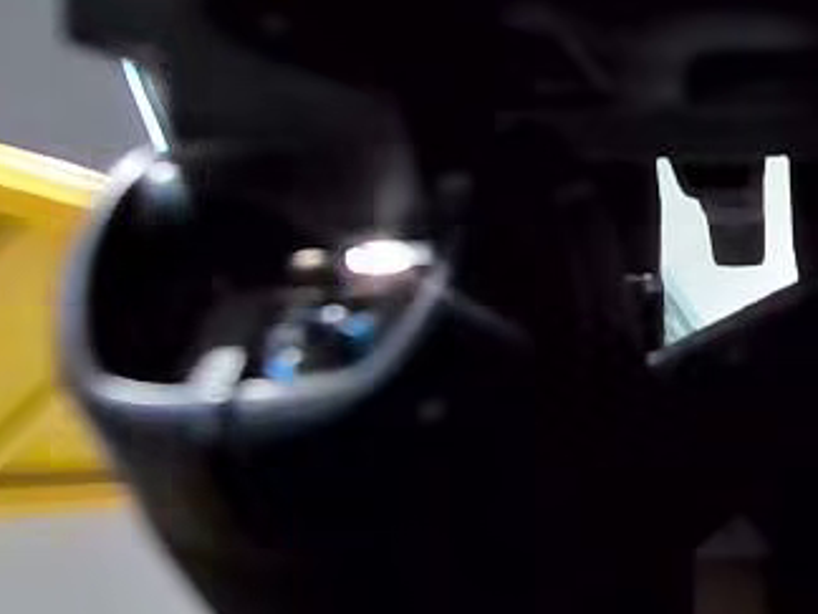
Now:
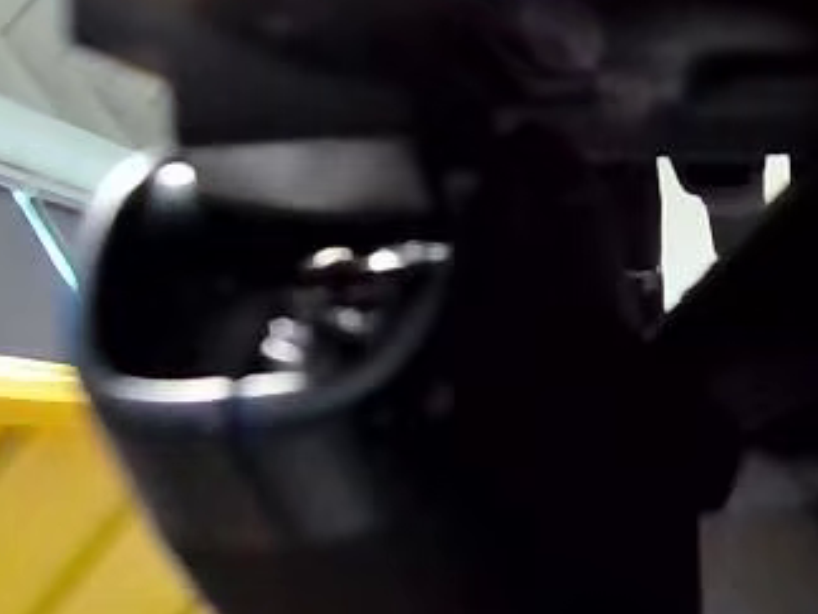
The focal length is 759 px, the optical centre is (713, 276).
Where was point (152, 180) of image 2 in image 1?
on the gripper
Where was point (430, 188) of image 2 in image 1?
on the gripper
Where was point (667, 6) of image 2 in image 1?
on the gripper
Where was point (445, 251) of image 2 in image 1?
on the gripper
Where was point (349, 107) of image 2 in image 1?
on the gripper
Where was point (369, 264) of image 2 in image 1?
moved
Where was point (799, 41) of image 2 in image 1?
on the gripper
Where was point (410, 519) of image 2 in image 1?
on the gripper
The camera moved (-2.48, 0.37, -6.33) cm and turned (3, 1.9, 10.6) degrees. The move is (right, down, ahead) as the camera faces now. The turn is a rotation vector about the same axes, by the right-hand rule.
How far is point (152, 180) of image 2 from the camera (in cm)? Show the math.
Same point in image 1: it moves with the camera, so can't triangulate
Estimated depth: about 4.8 cm
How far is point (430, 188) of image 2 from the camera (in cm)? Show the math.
Same point in image 1: it moves with the camera, so can't triangulate
Estimated depth: about 5.2 cm
